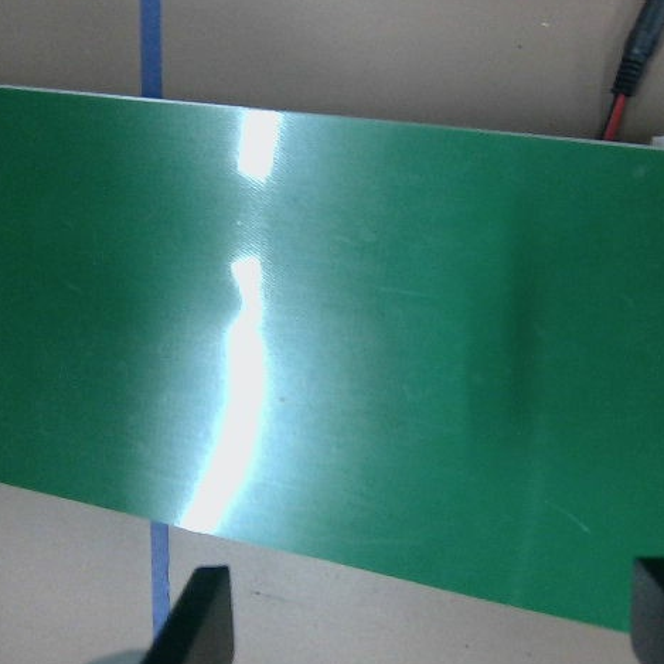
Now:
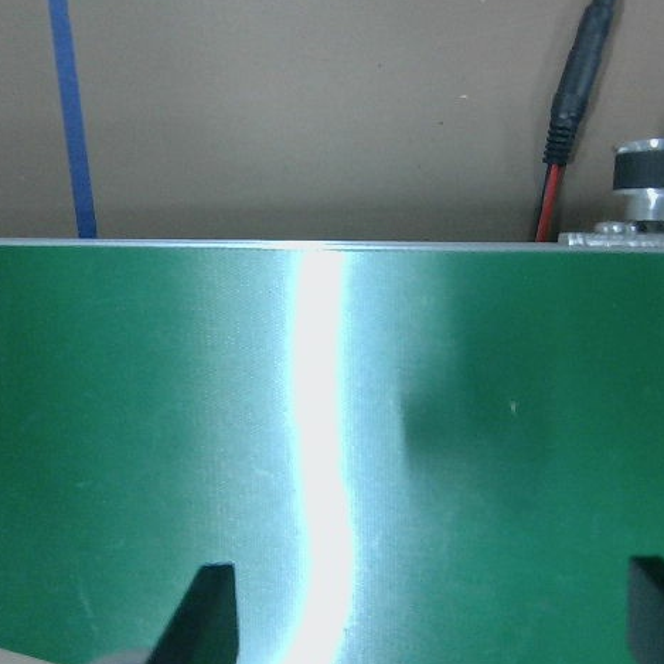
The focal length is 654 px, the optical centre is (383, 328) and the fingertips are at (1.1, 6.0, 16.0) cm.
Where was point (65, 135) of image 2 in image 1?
[140, 14]
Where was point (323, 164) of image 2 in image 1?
[404, 71]
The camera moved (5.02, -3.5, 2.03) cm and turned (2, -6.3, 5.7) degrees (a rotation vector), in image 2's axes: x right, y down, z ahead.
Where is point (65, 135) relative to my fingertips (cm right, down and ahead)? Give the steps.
In image 1: (140, 14)
Lens distortion: small
With the camera's turn undone = (140, 14) rotated by (-2, 6.3, -5.7) degrees = (195, 73)
Parallax in x = 195 - 65 = 130 px
Pixels from centre = 195 - 383 = -188 px
Depth = (focal length × move right - pixels from centre × move ahead) / parallax = (654 × 5.02 - (-188) × 2.03) / 130 = (3283.08 - (-381.64)) / 130 = 3664.72 / 130 = 28.2 cm
Right of the camera = (x - centre x) × depth / focal length = (65 - 383) × 28.2 / 654 = -13.7 cm
Down from the camera = (y - centre y) × depth / focal length = (135 - 328) × 28.2 / 654 = -8.3 cm
Offset = (right, down, depth) - fingertips = (-13.7, -8.3, 28.2) - (1.1, 6.0, 16.0) = (-14.8, -14.3, 12.2) cm
Would closing now pinch that exact spot? no
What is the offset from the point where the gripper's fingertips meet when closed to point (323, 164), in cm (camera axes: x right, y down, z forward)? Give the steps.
In image 1: (404, 71)
Lens distortion: small
With the camera's turn undone = (404, 71) rotated by (-2, 6.3, -5.7) degrees = (451, 91)
Parallax in x = 451 - 323 = 128 px
Pixels from centre = 451 - 383 = 68 px
Depth = (focal length × move right - pixels from centre × move ahead) / parallax = (654 × 5.02 - 68 × 2.03) / 128 = (3283.08 - 138.04) / 128 = 3145.04 / 128 = 24.6 cm
Right of the camera = (x - centre x) × depth / focal length = (323 - 383) × 24.6 / 654 = -2.3 cm
Down from the camera = (y - centre y) × depth / focal length = (164 - 328) × 24.6 / 654 = -6.2 cm
Offset = (right, down, depth) - fingertips = (-2.3, -6.2, 24.6) - (1.1, 6.0, 16.0) = (-3.4, -12.2, 8.6) cm
Would closing now pinch that exact spot? no
